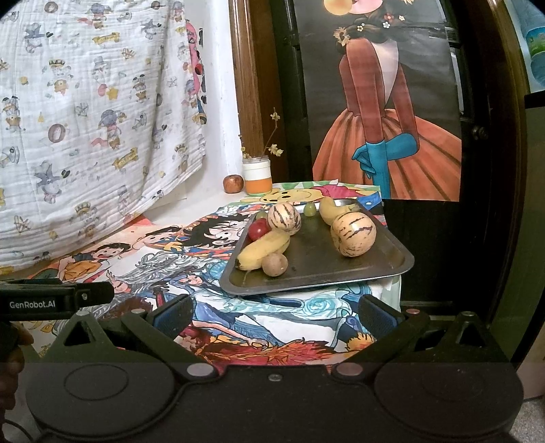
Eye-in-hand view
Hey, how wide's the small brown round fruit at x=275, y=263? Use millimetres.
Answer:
Looks like 28 mm.
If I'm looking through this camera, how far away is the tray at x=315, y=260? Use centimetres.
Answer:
Maybe 29.7 cm.
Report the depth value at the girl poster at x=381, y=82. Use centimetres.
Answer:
Around 74.8 cm.
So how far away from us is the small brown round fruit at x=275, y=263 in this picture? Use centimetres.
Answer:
Estimated at 26.7 cm.
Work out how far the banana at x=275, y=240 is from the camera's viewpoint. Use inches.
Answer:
I'd estimate 12.2 in.
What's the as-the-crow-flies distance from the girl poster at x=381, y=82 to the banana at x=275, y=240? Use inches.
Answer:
Best guess: 31.9 in.
